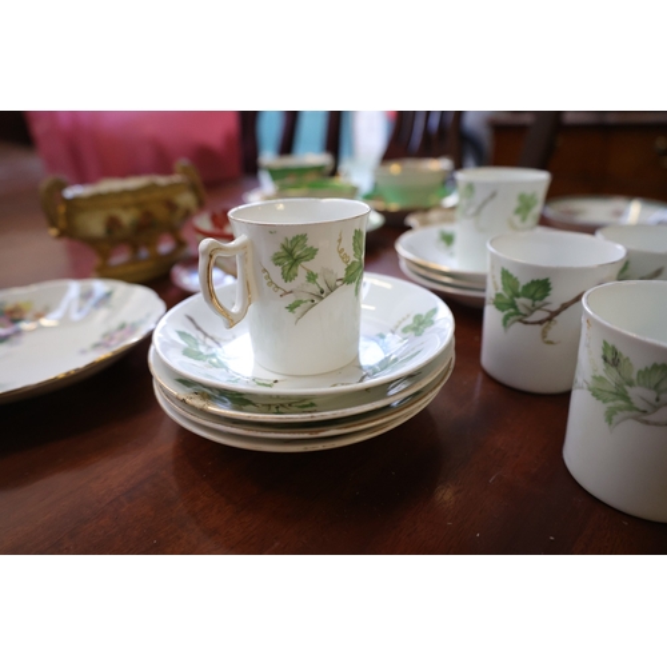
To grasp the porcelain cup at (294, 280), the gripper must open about 3.0 inches.
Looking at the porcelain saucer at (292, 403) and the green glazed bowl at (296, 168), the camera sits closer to the porcelain saucer.
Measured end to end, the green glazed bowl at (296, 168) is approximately 2.9 inches.
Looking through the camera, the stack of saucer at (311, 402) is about 11.4 inches away.
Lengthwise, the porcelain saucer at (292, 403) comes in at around 4.7 inches.
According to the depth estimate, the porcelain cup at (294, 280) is 12.5 inches from the camera.
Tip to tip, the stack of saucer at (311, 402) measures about 5.2 inches.
